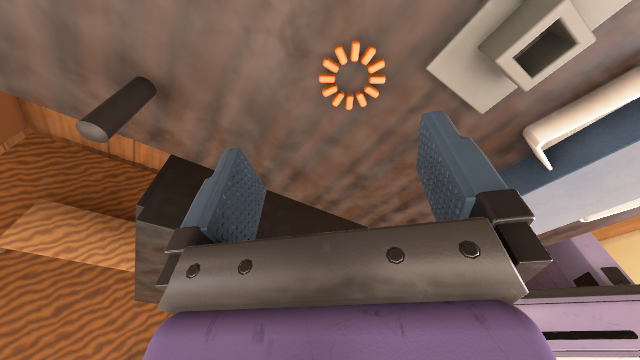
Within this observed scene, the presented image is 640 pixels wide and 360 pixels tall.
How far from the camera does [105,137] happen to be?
0.676 ft

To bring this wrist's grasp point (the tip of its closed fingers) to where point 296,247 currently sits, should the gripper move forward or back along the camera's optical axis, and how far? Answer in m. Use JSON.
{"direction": "back", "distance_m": 0.063}

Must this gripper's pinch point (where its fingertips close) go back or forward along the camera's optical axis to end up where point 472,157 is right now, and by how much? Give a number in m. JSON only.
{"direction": "back", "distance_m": 0.048}

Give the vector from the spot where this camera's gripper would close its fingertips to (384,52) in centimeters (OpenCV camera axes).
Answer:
(5.9, -11.7, 10.0)

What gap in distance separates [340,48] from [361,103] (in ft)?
0.209

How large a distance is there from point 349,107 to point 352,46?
0.064 meters

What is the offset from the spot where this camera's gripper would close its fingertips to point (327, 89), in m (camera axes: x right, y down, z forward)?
(0.002, -0.087, 0.121)

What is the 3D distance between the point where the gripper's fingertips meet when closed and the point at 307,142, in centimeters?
19.3

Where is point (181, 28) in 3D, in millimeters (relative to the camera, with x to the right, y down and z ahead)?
(-133, -146, 219)

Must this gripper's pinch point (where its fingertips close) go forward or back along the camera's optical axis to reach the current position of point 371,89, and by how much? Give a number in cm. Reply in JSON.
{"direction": "forward", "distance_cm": 11.9}

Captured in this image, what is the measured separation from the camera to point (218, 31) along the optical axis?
0.220 meters

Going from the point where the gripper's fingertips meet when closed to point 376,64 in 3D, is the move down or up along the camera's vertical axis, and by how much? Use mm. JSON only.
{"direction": "up", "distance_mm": 104}

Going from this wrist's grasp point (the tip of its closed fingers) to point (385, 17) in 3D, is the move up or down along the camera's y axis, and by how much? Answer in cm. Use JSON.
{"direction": "up", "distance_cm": 13.7}

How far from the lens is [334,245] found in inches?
2.58

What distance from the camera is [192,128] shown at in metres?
0.304

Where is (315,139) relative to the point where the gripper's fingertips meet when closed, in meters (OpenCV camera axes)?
(-0.013, -0.043, 0.183)

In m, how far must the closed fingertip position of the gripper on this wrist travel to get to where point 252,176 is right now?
0.048

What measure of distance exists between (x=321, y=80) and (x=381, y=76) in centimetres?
6.4

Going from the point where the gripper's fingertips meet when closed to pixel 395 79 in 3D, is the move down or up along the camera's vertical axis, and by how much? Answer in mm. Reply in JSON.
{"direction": "up", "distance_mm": 98}

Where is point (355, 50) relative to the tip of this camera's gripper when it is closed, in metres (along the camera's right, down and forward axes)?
(0.028, -0.113, 0.090)
